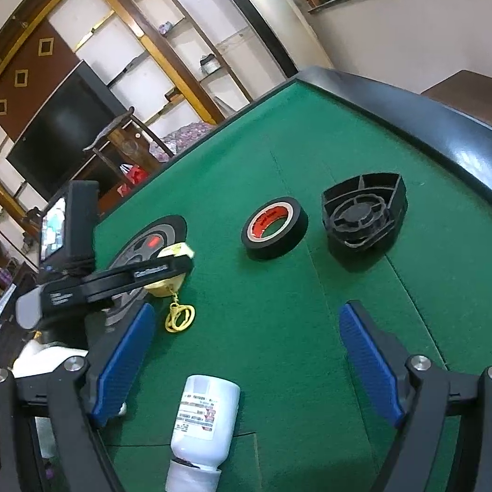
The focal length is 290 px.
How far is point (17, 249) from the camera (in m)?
2.47
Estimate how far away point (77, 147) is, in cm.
206.5
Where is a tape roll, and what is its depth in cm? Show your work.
Position in the image: (263, 246)
Edge pixels: (245, 248), (303, 210)
Span in pixels = √((303 - 245)² + (248 - 210)²) = 69 px
Real span ≈ 5.8 cm
Distance = focal length · real span / span in pixels = 290 · 5.8 / 69 = 24.4 cm
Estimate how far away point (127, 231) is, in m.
0.55
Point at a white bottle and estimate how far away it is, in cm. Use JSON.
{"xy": [206, 417], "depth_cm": 13.2}
